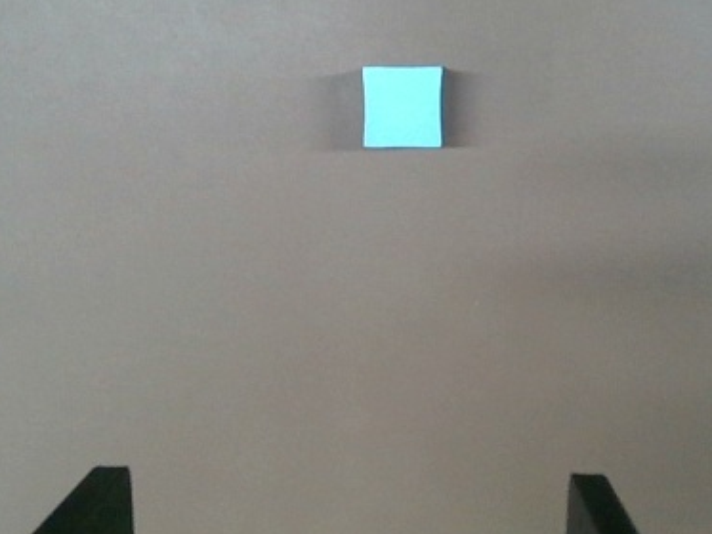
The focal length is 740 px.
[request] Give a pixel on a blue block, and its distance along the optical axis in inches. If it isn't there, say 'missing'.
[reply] (x=403, y=107), 22 in
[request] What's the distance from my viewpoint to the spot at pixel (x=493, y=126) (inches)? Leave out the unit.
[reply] 24
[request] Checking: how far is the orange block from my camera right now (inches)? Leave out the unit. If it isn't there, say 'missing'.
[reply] missing
